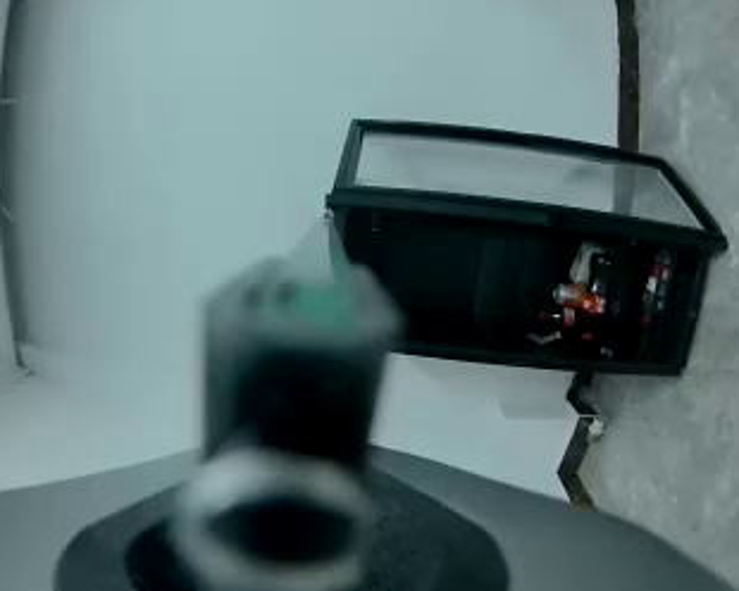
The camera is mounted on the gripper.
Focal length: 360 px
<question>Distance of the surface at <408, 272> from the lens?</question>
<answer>That's 116.4 cm.</answer>
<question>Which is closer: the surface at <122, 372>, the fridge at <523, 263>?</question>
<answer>Pretty sure it's the fridge at <523, 263>.</answer>
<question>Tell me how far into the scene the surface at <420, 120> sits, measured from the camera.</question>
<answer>I'd estimate 109.9 cm.</answer>
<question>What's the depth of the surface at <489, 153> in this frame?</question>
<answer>Maybe 111.0 cm.</answer>
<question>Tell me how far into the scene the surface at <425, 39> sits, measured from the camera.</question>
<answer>Approximately 102.0 cm.</answer>
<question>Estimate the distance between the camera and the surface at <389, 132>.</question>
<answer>The depth is 98.3 cm.</answer>
